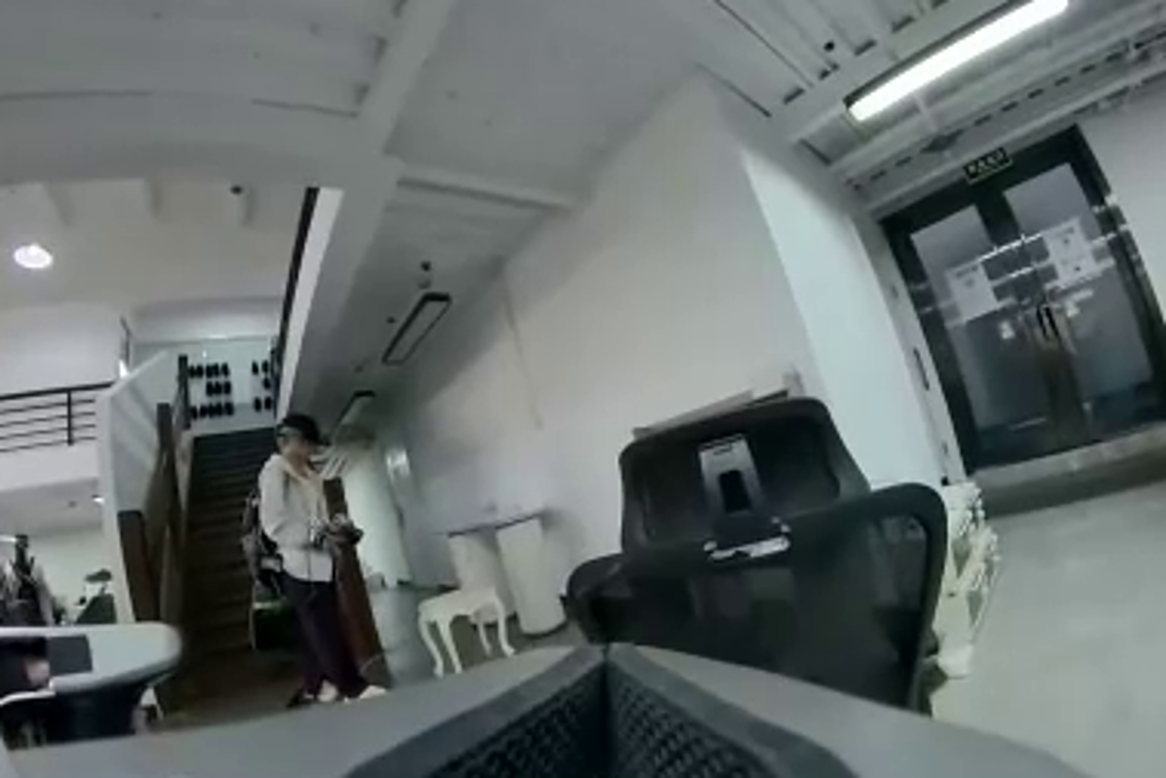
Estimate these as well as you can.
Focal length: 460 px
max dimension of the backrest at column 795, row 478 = 29.1 centimeters
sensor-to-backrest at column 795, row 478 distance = 55.5 centimeters
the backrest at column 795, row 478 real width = 13.1 centimeters
